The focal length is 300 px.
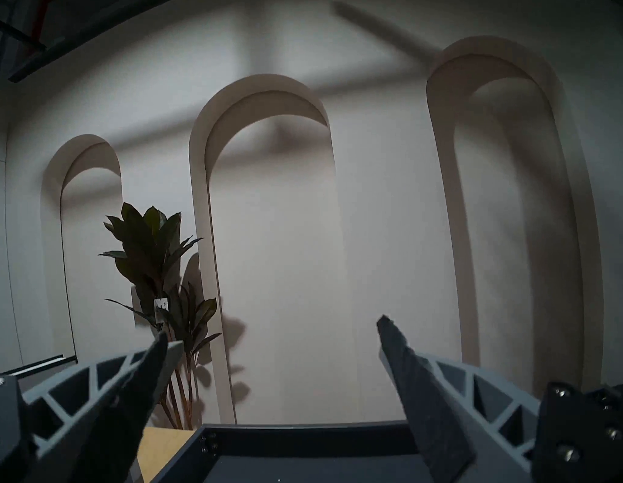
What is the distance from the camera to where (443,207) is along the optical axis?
142.1 cm

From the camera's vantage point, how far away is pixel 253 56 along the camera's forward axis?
1608mm

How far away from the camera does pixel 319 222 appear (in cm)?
169.2

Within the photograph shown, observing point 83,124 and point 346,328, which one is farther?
point 83,124

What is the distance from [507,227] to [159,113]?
2.071 metres

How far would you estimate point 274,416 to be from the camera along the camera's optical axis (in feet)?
5.451

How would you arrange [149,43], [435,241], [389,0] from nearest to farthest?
[435,241], [389,0], [149,43]

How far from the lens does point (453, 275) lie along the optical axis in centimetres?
139.2

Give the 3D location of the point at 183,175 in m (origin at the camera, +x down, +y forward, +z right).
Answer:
(-0.384, 1.620, -0.721)

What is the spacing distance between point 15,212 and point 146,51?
1.553 m

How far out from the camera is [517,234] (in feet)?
5.064

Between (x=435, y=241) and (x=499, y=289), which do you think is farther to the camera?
(x=499, y=289)

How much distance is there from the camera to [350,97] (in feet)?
4.979

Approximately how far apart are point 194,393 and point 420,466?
1.529 meters

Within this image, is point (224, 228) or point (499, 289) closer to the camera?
point (499, 289)

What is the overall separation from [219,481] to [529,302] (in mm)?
1735

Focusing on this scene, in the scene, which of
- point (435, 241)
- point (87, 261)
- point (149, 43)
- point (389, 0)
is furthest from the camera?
point (87, 261)

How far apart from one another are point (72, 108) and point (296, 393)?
2.457 meters

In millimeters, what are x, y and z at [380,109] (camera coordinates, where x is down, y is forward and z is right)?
(-659, 1493, 349)

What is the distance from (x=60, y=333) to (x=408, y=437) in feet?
7.993

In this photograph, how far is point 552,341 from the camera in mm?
1470

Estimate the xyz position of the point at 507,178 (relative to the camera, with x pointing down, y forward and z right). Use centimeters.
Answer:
(-34.5, 157.1, 106.2)

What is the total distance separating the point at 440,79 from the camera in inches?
64.94
